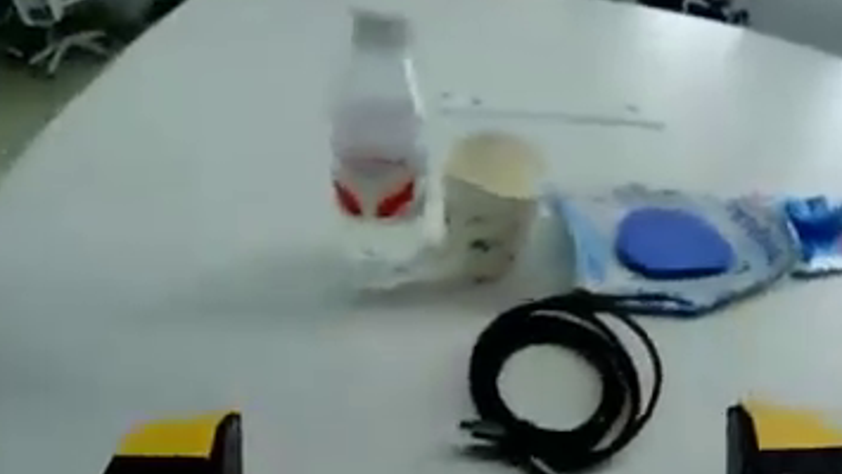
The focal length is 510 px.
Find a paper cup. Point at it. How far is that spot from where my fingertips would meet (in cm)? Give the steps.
Where the fingertips would meet: at (458, 396), depth ≈ 12.4 cm
Paper cup: at (492, 188), depth ≈ 31.6 cm
Forward = object depth - fingertip depth = 31.6 - 12.4 = 19.2 cm
Right of the fingertips ≈ 1.8 cm
Down from the fingertips ≈ -5.9 cm
Total distance = √(forward² + right² + down²) = √(19.2² + 1.8² + (-5.9)²) = 20.2 cm
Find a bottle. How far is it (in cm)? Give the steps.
Pixel: (380, 164)
Edges: (333, 141), (423, 141)
Span in the image = 423 - 333 = 90 px
Physical span ≈ 4.8 cm
Distance = focal length · physical span / span in the image = 510 · 4.8 / 90 = 27.2 cm
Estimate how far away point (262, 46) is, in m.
0.64
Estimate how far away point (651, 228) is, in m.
0.39
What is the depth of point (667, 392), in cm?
28.1
